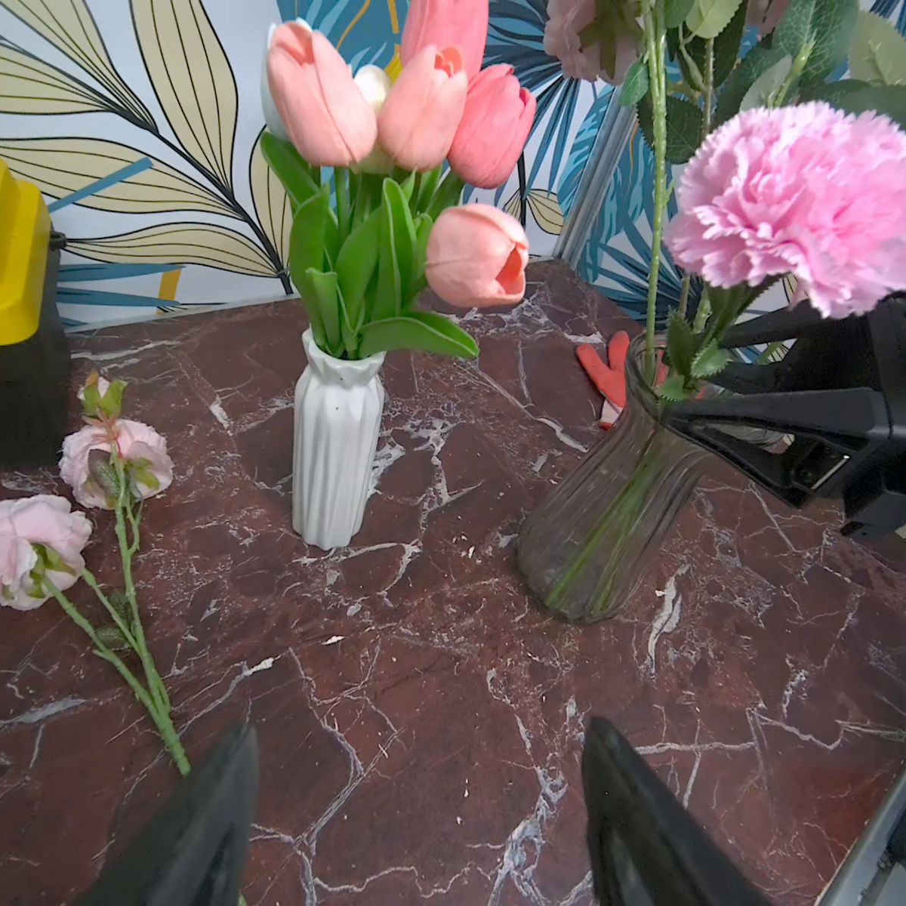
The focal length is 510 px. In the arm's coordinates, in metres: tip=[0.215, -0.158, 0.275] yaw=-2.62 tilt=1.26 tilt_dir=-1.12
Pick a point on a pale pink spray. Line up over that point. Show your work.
Pale pink spray: pixel (22, 550)
Going straight down, the gripper lands at: (306, 905)
Offset right in the picture ~ -0.209 m
Offset up in the picture ~ 0.156 m
Picture right, in the arm's axes = (cos(yaw), sin(yaw)) = (cos(-2.62), sin(-2.62)) = (-0.867, -0.498)
Picture up, in the arm's axes = (-sin(yaw), cos(yaw)) = (0.498, -0.867)
Move = offset right * picture right + offset up * picture up = -0.209 * (-0.867, -0.498) + 0.156 * (0.498, -0.867) = (0.259, -0.031) m
New position = tip + move = (0.215, -0.158) + (0.259, -0.031) = (0.474, -0.189) m
Distance to move = sqrt(0.259**2 + (-0.031)**2) = 0.261 m
Lined up before moving (within 0.02 m)? 0.261 >= 0.02, so no
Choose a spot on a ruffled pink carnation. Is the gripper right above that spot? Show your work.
Ruffled pink carnation: pixel (807, 204)
Going straight down, the gripper lands at: (306, 905)
Offset right in the picture ~ 0.100 m
Offset up in the picture ~ 0.119 m
Picture right, in the arm's axes = (cos(yaw), sin(yaw)) = (cos(-2.62), sin(-2.62)) = (-0.867, -0.498)
Picture up, in the arm's axes = (-sin(yaw), cos(yaw)) = (0.498, -0.867)
Move = offset right * picture right + offset up * picture up = 0.100 * (-0.867, -0.498) + 0.119 * (0.498, -0.867) = (-0.027, -0.153) m
New position = tip + move = (0.215, -0.158) + (-0.027, -0.153) = (0.188, -0.311) m
Distance to move = sqrt((-0.027)**2 + (-0.153)**2) = 0.155 m
Lined up (within 0.02 m)? 0.155 >= 0.02, so no
